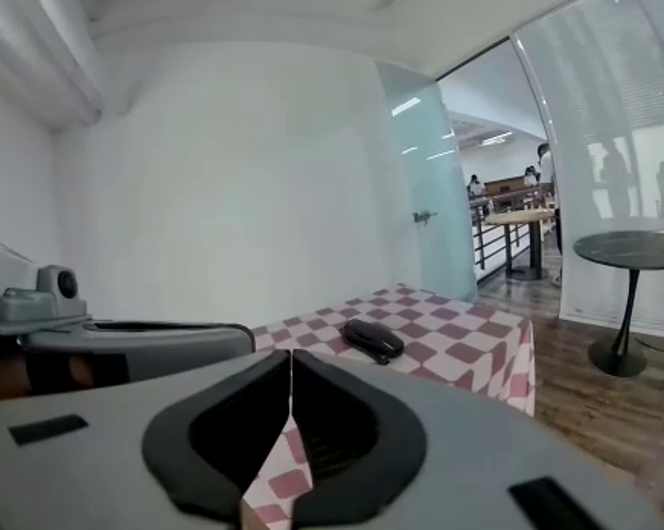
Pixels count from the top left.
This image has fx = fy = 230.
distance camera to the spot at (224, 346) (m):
0.10
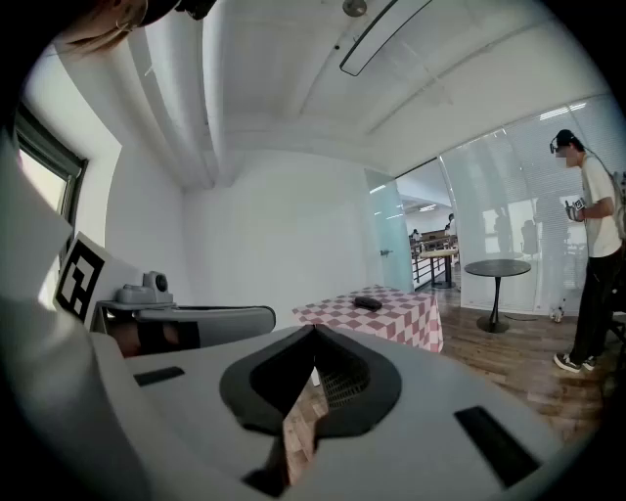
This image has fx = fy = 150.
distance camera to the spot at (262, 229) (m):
1.52
